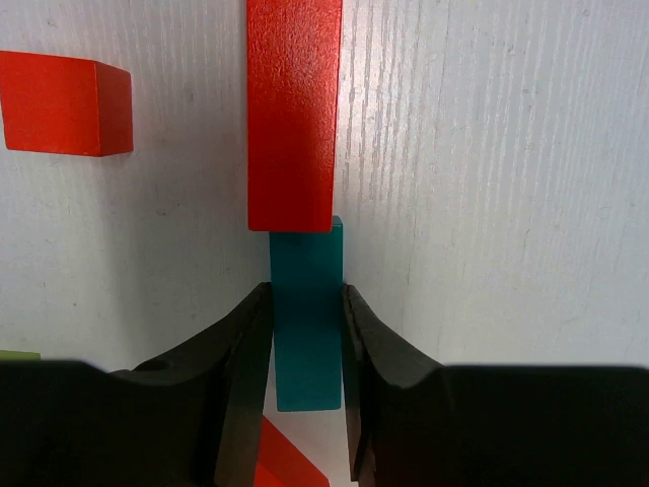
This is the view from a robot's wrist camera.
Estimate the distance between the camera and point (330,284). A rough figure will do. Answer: Maybe 140 millimetres.
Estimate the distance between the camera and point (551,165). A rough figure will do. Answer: Maybe 145 millimetres.
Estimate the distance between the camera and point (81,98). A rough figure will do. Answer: Maybe 104 millimetres.
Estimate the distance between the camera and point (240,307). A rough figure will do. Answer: Maybe 118 millimetres.
